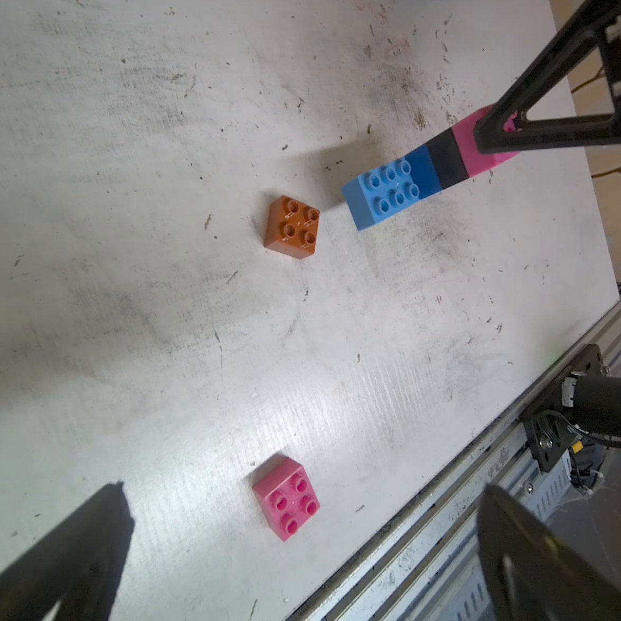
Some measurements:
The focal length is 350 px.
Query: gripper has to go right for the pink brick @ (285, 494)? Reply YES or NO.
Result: NO
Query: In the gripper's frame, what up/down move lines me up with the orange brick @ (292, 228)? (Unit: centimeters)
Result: Go 2.3 cm up.
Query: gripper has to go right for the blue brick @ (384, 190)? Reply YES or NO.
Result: YES
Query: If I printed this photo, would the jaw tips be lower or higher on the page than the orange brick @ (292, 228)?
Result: The jaw tips are lower in the photo.
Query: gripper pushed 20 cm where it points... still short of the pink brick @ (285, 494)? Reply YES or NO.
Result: NO
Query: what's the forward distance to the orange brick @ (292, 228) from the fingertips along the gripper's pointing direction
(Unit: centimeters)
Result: 17.2 cm more.
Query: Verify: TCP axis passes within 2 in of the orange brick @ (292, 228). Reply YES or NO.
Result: YES
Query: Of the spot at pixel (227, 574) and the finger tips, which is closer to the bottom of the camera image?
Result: The spot at pixel (227, 574) is nearer the bottom of the camera image than the finger tips.
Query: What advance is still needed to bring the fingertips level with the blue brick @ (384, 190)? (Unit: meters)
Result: 0.194 m in the pointing direction.
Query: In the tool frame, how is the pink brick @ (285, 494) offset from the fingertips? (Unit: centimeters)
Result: It's 1.1 cm left, 11.4 cm down and 8.7 cm forward.
